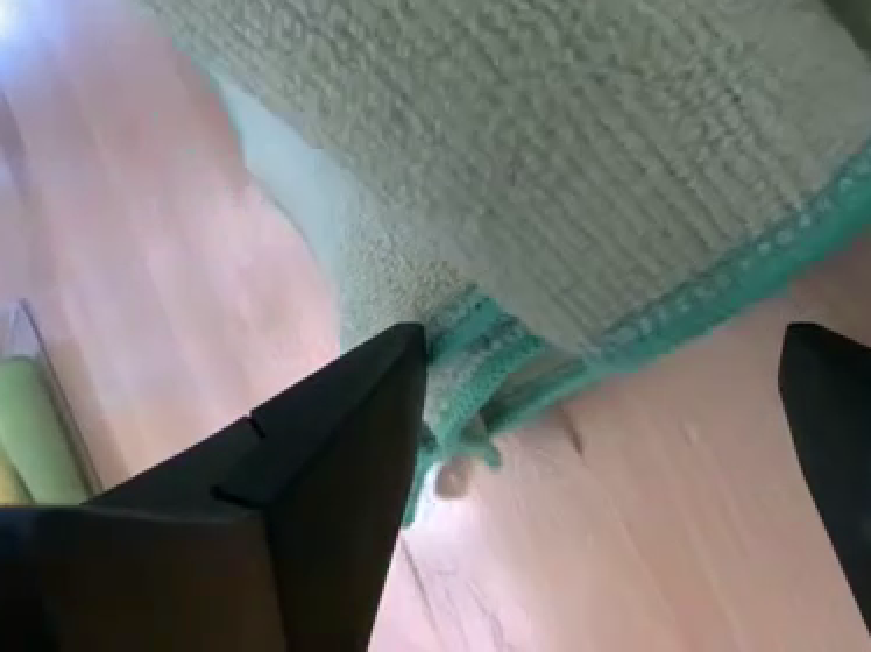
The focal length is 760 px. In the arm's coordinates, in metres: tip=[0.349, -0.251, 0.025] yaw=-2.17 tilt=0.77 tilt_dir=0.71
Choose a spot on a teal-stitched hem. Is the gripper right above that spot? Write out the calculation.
Teal-stitched hem: at (760, 245)
Spot straight below the gripper: (712, 325)
Offset right in the picture ≈ 0.022 m
Offset up in the picture ≈ 0.020 m
Picture right, in the arm's axes = (cos(yaw), sin(yaw)) = (cos(-2.17), sin(-2.17)) = (-0.564, -0.826)
Picture up, in the arm's axes = (-sin(yaw), cos(yaw)) = (0.826, -0.564)
Move = offset right * picture right + offset up * picture up = 0.022 * (-0.564, -0.826) + 0.020 * (0.826, -0.564) = (0.004, -0.029) m
Target = tip + move = (0.349, -0.251) + (0.004, -0.029) = (0.353, -0.280) m
Length of the move = sqrt(0.004^2 + (-0.029)^2) = 0.029 m
Lined up (within 0.02 m)? 0.029 >= 0.02, so no
